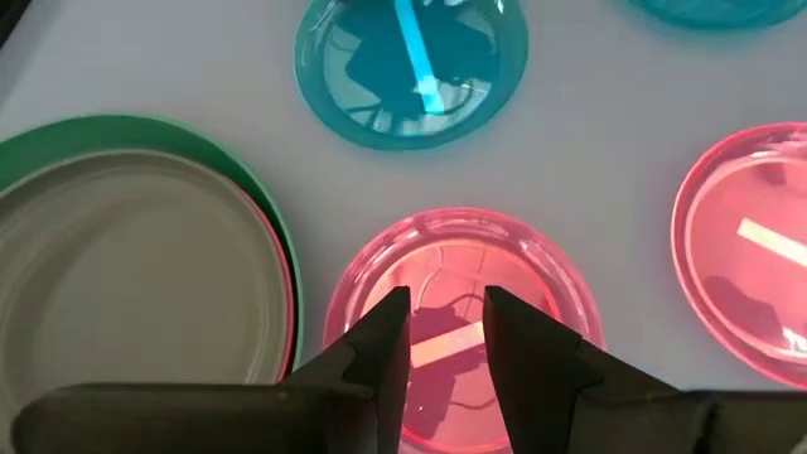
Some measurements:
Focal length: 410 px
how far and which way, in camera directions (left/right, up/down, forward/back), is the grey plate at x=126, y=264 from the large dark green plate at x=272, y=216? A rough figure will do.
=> 8 cm to the left, 3 cm down, 0 cm back
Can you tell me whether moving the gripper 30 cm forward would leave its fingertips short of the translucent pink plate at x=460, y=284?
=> no
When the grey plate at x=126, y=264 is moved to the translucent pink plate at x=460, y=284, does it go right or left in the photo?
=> right
